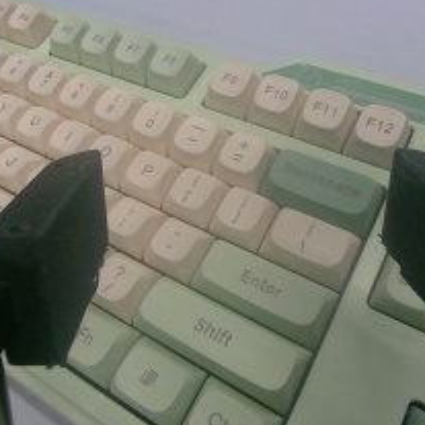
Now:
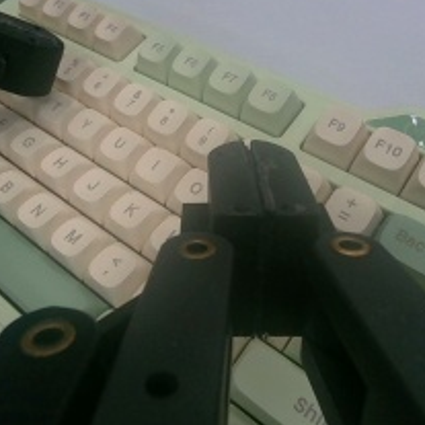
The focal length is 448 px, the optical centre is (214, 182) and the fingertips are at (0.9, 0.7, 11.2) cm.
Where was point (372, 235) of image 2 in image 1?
[266, 172]
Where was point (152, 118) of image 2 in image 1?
[64, 94]
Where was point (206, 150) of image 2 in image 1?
[113, 116]
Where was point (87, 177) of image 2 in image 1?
[5, 155]
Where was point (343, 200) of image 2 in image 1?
[237, 144]
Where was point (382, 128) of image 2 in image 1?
[271, 76]
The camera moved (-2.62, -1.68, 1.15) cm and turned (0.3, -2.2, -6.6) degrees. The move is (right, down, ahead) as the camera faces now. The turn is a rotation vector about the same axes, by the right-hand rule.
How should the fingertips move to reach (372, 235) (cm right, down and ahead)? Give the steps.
Match in image 1: (266, 172)
Lens distortion: small
Corrected for the turn = (266, 172) rotated by (-0.3, 2.2, 6.6) degrees = (284, 181)
Shift in x = 284 - 372 = -88 px
Pixels from centre = 284 - 214 = 70 px
Depth = (focal length × move right - pixels from centre × move ahead) / shift = (448 × (-2.62) - 70 × 1.15) / (-88) = (-1173.76 - 80.5) / (-88) = -1254.26 / (-88) = 14.3 cm
Right of the camera = (x - centre x) × depth / focal length = (372 - 214) × 14.3 / 448 = 5.0 cm
Down from the camera = (y - centre y) × depth / focal length = (235 - 182) × 14.3 / 448 = 1.7 cm
Offset = (right, down, depth) - fingertips = (5.0, 1.7, 14.3) - (0.9, 0.7, 11.2) = (4.1, 1.0, 3.1) cm
Would the fingertips close on that exact spot? no
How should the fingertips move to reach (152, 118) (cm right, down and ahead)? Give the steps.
Match in image 1: (64, 94)
Lens distortion: small
Corrected for the turn = (64, 94) rotated by (-0.3, 2.2, 6.6) degrees = (94, 82)
Shift in x = 94 - 152 = -58 px
Pixels from centre = 94 - 214 = -120 px
Depth = (focal length × move right - pixels from centre × move ahead) / shift = (448 × (-2.62) - (-120) × 1.15) / (-58) = (-1173.76 - (-138)) / (-58) = -1035.76 / (-58) = 17.9 cm
Right of the camera = (x - centre x) × depth / focal length = (152 - 214) × 17.9 / 448 = -2.5 cm
Down from the camera = (y - centre y) × depth / focal length = (118 - 182) × 17.9 / 448 = -2.6 cm
Offset = (right, down, depth) - fingertips = (-2.5, -2.6, 17.9) - (0.9, 0.7, 11.2) = (-3.4, -3.3, 6.7) cm
Would the fingertips close on that exact spot? no
